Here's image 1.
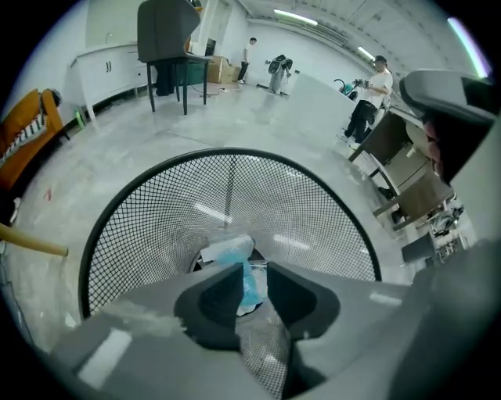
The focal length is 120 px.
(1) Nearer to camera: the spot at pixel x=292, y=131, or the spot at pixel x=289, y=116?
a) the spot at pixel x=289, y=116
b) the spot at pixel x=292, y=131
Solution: b
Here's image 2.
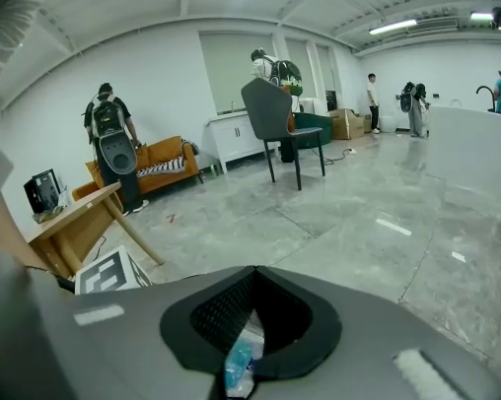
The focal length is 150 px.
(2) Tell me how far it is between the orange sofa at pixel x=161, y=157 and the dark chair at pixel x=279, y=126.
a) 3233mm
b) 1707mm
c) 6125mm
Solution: b
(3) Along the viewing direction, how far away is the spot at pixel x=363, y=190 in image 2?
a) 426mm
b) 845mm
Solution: b
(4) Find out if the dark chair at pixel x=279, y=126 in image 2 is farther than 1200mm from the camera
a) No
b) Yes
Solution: a
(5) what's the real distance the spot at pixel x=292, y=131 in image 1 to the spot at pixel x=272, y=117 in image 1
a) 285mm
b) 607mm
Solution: a
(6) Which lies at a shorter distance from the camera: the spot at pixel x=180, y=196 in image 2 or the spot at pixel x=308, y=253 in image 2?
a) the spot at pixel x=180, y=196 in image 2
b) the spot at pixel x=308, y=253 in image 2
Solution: b
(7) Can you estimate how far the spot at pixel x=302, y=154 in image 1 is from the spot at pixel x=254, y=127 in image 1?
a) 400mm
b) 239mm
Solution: a
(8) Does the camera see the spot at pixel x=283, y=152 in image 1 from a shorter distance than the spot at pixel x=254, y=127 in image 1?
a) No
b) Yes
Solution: b
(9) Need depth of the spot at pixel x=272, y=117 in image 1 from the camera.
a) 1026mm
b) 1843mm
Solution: a
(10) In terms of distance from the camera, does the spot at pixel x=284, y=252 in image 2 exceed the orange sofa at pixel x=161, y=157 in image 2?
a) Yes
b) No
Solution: b
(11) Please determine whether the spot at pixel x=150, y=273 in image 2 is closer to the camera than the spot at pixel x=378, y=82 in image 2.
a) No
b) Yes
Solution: b
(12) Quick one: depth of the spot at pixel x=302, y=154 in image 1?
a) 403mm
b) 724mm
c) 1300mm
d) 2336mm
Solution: b
